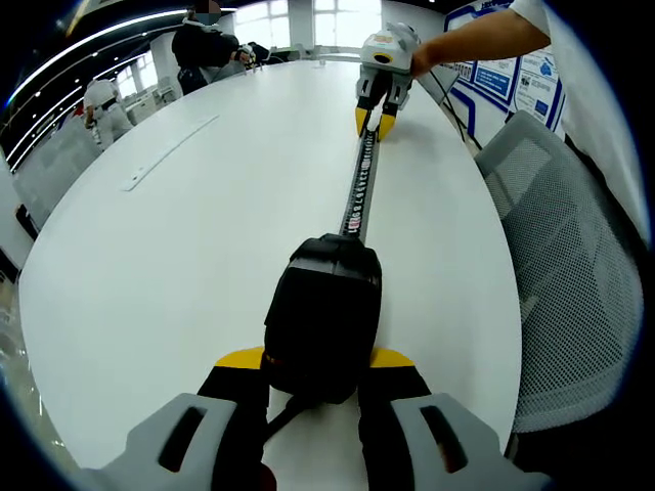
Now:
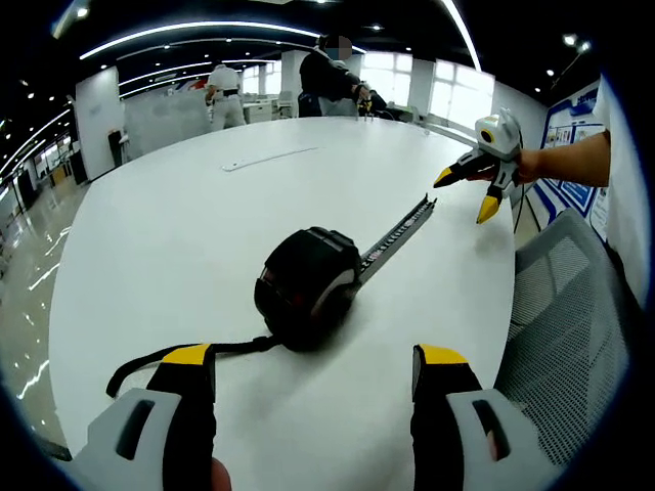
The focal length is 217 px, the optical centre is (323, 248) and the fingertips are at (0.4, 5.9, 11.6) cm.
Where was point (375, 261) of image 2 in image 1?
[359, 230]
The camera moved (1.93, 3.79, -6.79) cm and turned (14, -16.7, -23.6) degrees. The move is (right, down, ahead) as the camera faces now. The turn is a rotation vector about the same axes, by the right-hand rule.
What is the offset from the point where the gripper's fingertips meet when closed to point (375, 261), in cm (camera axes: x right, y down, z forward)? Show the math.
Match in image 1: (359, 230)
Lens distortion: small
Corrected for the turn = (359, 230) rotated by (-14, 16.7, 23.6) degrees = (422, 315)
Disparity in y = 315 - 261 = 54 px
Pixels from centre = 315 - 248 = 67 px
Depth = (focal length × move down - pixels from centre × move ahead) / disparity = (217 × 3.79 - 67 × (-6.79)) / 54 = (822.43 - (-454.93)) / 54 = 1277.36 / 54 = 23.7 cm
Right of the camera = (x - centre x) × depth / focal length = (375 - 323) × 23.7 / 217 = 5.7 cm
Down from the camera = (y - centre y) × depth / focal length = (261 - 248) × 23.7 / 217 = 1.4 cm
Offset = (right, down, depth) - fingertips = (5.7, 1.4, 23.7) - (0.4, 5.9, 11.6) = (5.3, -4.5, 12.1) cm
If I closed now, would that point be between the fingertips? no
